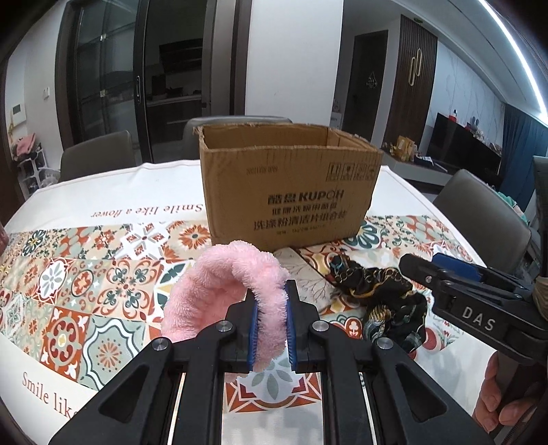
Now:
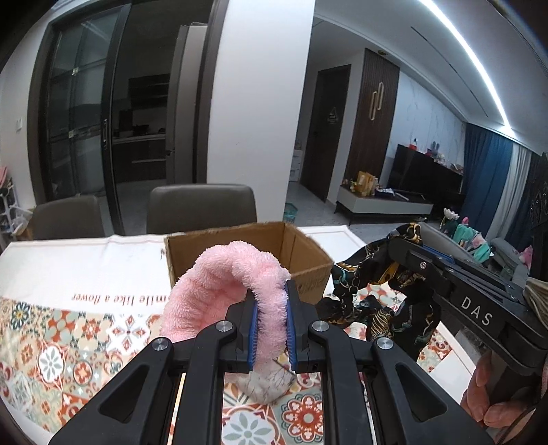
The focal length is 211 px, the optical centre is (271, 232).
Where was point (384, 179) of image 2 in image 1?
[423, 147]
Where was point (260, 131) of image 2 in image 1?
[299, 83]
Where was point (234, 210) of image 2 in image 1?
hidden
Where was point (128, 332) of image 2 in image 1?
[144, 238]
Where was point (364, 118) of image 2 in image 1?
[403, 84]
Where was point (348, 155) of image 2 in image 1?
[388, 118]
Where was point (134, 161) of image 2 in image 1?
[169, 122]
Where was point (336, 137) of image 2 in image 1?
[375, 101]
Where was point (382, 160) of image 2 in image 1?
[422, 128]
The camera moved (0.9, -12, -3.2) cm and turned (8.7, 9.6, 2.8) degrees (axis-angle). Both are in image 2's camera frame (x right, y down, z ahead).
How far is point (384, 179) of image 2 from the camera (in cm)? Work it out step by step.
Match in image 1: (423, 147)
Lens distortion: too large to triangulate
Estimated depth ≈ 272.1 cm
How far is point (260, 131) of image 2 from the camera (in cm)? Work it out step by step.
Match in image 1: (299, 83)
Lens distortion: too large to triangulate
Estimated depth ≈ 127.2 cm
